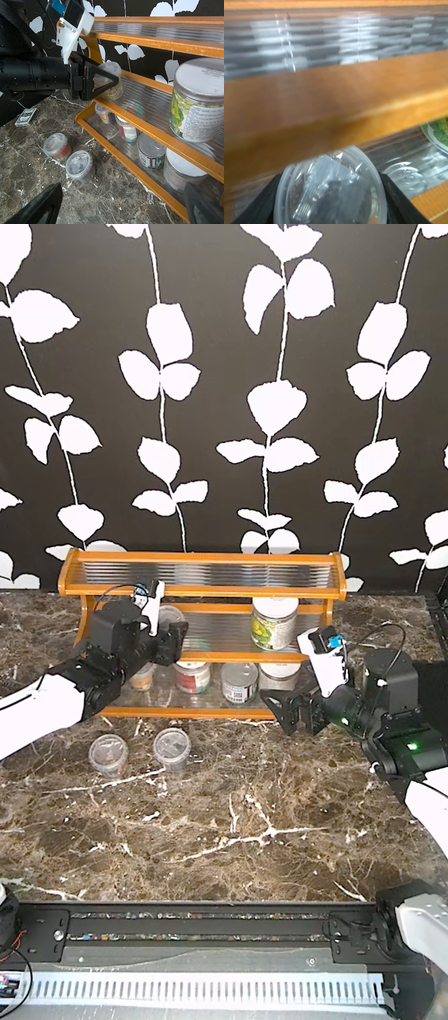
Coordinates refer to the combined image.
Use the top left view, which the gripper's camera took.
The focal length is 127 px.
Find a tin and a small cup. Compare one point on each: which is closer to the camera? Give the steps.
Tin: pixel (151, 155), depth ≈ 29.9 cm
Small cup: pixel (104, 116), depth ≈ 43.3 cm
Compare the depths: 29.9 < 43.3
Answer: tin
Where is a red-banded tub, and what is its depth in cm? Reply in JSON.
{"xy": [126, 129], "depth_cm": 36.3}
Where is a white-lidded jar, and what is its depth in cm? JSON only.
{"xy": [204, 98], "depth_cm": 15.3}
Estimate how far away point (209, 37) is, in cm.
15.9
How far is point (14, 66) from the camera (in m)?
0.188
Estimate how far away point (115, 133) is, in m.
0.450
